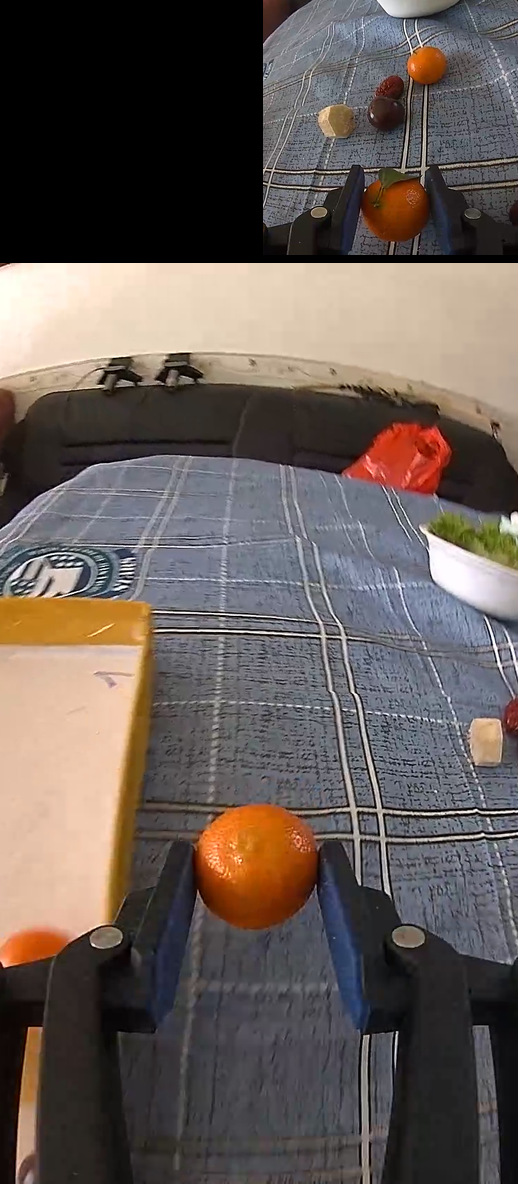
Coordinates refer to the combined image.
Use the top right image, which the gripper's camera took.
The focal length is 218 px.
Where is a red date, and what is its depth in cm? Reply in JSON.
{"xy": [390, 86], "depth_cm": 18.9}
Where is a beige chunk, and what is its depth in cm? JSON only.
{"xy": [337, 121], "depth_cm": 18.0}
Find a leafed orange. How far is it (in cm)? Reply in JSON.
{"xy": [395, 209], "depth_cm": 9.5}
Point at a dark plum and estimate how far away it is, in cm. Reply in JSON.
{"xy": [386, 113], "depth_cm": 16.6}
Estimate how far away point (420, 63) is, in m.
0.18
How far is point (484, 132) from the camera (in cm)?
14.1
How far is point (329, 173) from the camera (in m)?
0.17
